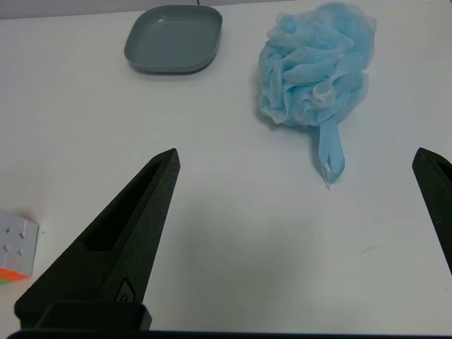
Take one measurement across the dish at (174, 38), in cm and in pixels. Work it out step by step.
Actual span ~ 13.1 cm
Edges: (126, 39), (219, 39)
Span in pixels = 219 - 126 = 93 px
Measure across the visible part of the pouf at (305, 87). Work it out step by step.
Actual span ~ 11.4 cm
Edges: (261, 79), (364, 98)
Span in pixels = sqrt((364 - 261)**2 + (98 - 79)**2) = 105 px
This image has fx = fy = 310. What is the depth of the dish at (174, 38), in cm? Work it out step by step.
Distance from the camera = focal length * actual span / span in pixels = 310 * 13.1 / 93 = 43.7 cm
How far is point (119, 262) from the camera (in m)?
0.07
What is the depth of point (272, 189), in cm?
33.2
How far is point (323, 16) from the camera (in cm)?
32.0
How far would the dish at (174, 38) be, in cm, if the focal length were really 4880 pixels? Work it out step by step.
Distance from the camera = focal length * actual span / span in pixels = 4880 * 13.1 / 93 = 687.4 cm
